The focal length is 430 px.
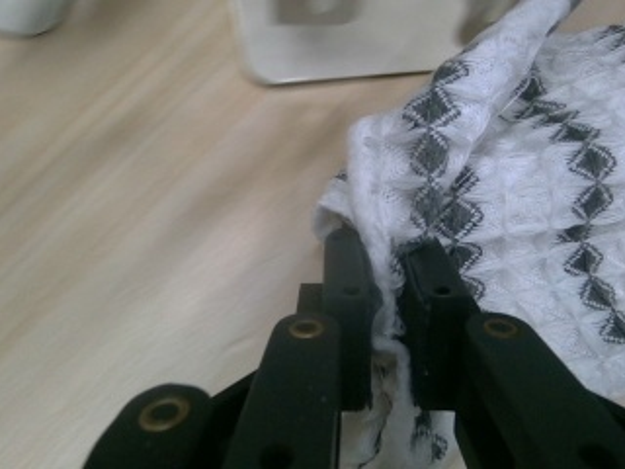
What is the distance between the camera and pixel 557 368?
0.06 m

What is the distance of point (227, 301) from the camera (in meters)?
0.12

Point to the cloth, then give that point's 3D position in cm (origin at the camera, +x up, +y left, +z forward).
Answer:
(547, 184), at (1.3, -5.9, 10.3)

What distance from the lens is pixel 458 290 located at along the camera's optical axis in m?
0.08

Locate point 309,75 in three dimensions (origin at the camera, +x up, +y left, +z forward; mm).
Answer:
(53, 1, 141)

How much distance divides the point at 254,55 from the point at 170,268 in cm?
7.5

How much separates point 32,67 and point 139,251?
0.07 metres

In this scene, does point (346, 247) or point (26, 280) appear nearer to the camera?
point (346, 247)

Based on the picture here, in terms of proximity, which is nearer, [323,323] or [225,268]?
[323,323]

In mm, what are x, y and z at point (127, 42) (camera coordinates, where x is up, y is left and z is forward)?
(63, 60, 141)

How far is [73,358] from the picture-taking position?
0.355 ft

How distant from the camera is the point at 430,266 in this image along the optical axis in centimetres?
8.4

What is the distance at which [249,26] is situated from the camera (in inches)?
5.73

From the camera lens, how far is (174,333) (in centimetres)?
11.2

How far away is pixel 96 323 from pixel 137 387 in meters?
0.02

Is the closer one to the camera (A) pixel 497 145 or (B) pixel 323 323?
(B) pixel 323 323

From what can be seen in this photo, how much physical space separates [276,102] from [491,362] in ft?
0.35

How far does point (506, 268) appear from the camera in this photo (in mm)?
100
